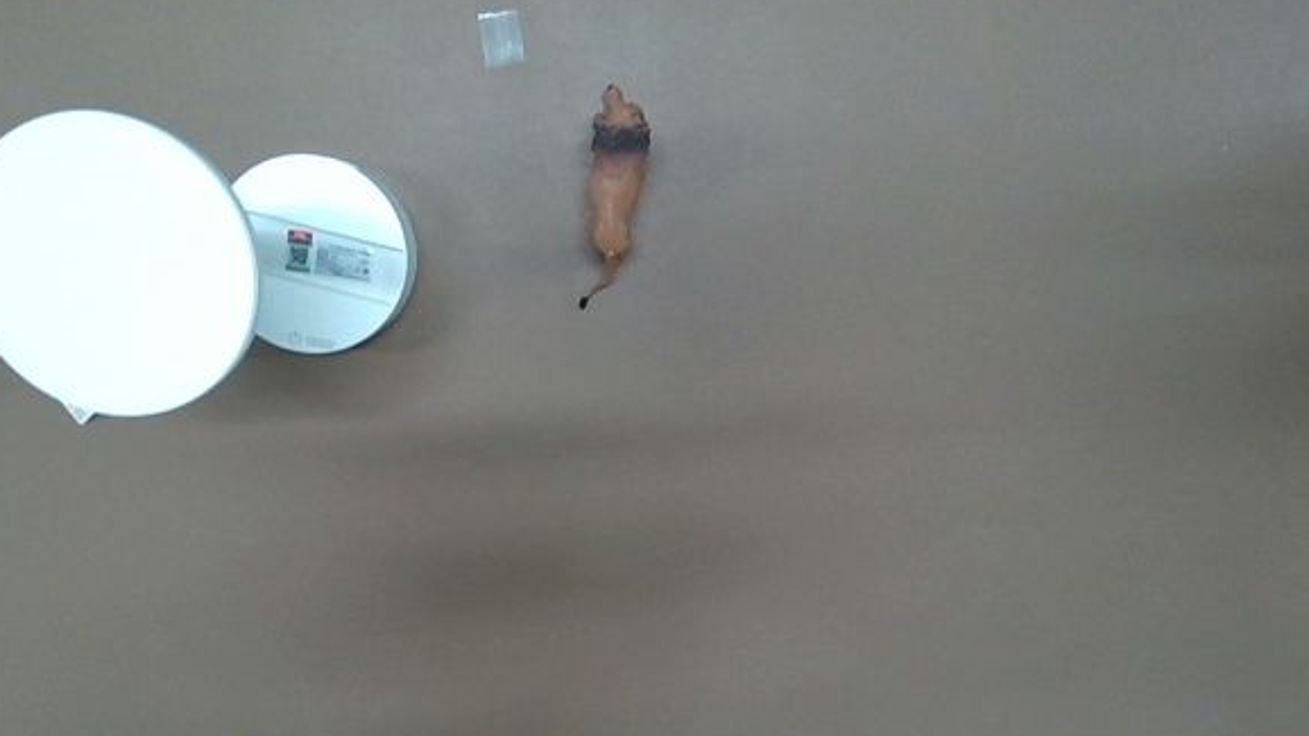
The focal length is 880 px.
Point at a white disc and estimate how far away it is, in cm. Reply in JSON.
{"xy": [103, 241], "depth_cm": 33.5}
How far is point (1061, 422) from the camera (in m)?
0.600
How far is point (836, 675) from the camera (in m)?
0.643
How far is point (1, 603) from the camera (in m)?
0.607
